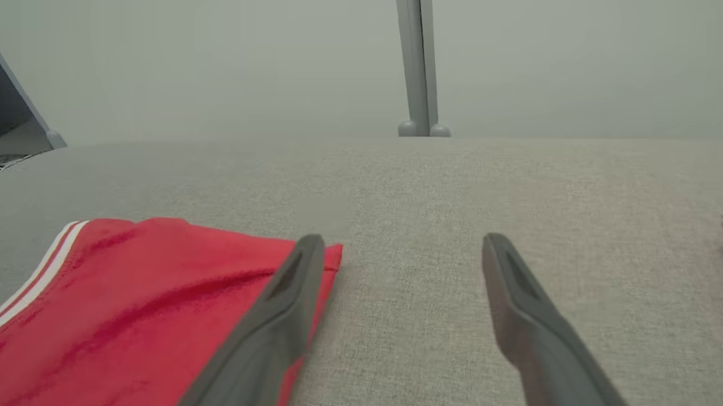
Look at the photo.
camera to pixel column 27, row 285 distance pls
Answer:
271 mm.
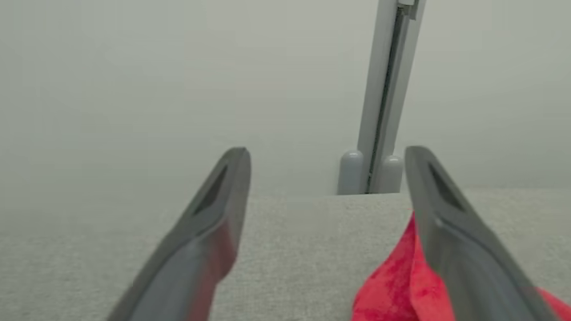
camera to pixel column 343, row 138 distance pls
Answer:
653 mm.
